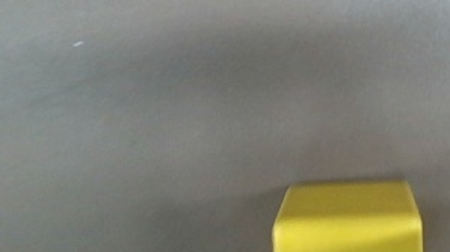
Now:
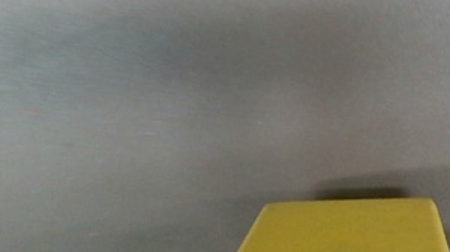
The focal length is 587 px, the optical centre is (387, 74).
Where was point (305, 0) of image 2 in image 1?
[318, 34]
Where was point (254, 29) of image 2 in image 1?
[278, 55]
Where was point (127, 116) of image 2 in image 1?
[180, 122]
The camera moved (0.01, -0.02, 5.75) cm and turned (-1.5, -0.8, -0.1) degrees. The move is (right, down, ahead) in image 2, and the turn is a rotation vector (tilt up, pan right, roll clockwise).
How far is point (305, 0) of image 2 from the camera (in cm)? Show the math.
Same point in image 1: (318, 34)
Lens distortion: small
Corrected for the turn = (318, 34) rotated by (1.5, 0.8, 0.1) degrees = (326, 18)
Disparity in x = 326 − 305 = 21 px
Pixels from centre = 326 − 387 = -61 px
Depth = (focal length × move right − pixels from centre × move ahead) / disparity = (587 × 0.01 − (-61) × 5.75) / 21 = (5.87 − (-350.75)) / 21 = 356.62 / 21 = 17.0 cm
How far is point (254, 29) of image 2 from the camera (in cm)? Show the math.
Same point in image 1: (278, 55)
Lens distortion: small
Corrected for the turn = (278, 55) rotated by (1.5, 0.8, 0.1) degrees = (286, 39)
Disparity in x = 286 − 254 = 32 px
Pixels from centre = 286 − 387 = -101 px
Depth = (focal length × move right − pixels from centre × move ahead) / disparity = (587 × 0.01 − (-101) × 5.75) / 32 = (5.87 − (-580.75)) / 32 = 586.62 / 32 = 18.3 cm
